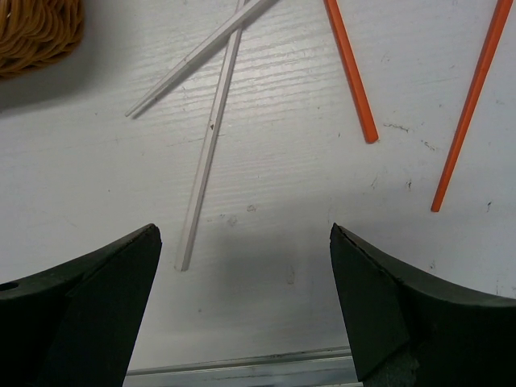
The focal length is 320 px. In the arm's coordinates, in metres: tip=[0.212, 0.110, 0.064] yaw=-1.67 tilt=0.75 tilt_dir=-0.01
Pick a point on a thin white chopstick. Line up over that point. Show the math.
Thin white chopstick: pixel (185, 247)
Where the gripper would land: (256, 212)
Error right in the picture ≈ -0.047 m
Error up in the picture ≈ -0.026 m
Picture right, in the arm's axes = (cos(yaw), sin(yaw)) = (cos(-1.67), sin(-1.67)) = (-0.099, -0.995)
Picture up, in the arm's axes = (-sin(yaw), cos(yaw)) = (0.995, -0.099)
Move = error right × picture right + error up × picture up = -0.047 × (-0.099, -0.995) + (-0.026) × (0.995, -0.099) = (-0.021, 0.049) m
New position = tip + move = (0.212, 0.110) + (-0.021, 0.049) = (0.191, 0.159) m
Distance to move = √((-0.021)² + 0.049²) = 0.053 m
Lined up before the move (within 0.02 m)? 0.053 ≥ 0.02, so no
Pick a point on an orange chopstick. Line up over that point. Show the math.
Orange chopstick: pixel (482, 60)
Where the gripper would land: (256, 212)
Error right in the picture ≈ 0.130 m
Error up in the picture ≈ 0.091 m
Picture right, in the arm's axes = (cos(yaw), sin(yaw)) = (cos(-1.67), sin(-1.67)) = (-0.099, -0.995)
Picture up, in the arm's axes = (-sin(yaw), cos(yaw)) = (0.995, -0.099)
Move = error right × picture right + error up × picture up = 0.130 × (-0.099, -0.995) + 0.091 × (0.995, -0.099) = (0.078, -0.138) m
New position = tip + move = (0.212, 0.110) + (0.078, -0.138) = (0.290, -0.028) m
Distance to move = √(0.078² + (-0.138)²) = 0.159 m
Lined up before the move (within 0.02 m)? 0.159 ≥ 0.02, so no
